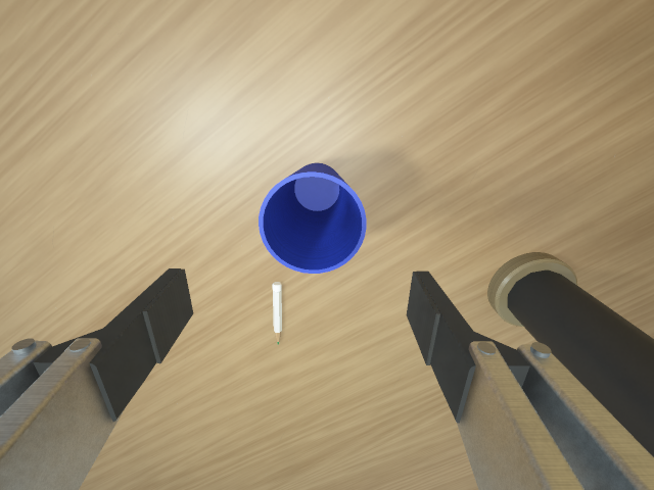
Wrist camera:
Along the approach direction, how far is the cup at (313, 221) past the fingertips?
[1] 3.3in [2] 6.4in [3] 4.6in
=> [2]
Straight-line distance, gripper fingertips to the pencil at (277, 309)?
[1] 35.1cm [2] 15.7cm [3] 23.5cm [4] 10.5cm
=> [3]
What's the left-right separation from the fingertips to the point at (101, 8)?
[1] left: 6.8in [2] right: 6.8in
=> [1]
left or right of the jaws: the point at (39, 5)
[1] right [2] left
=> [2]
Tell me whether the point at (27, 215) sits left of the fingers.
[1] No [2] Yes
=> [2]
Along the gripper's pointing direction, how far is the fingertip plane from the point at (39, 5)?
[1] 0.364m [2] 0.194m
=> [2]
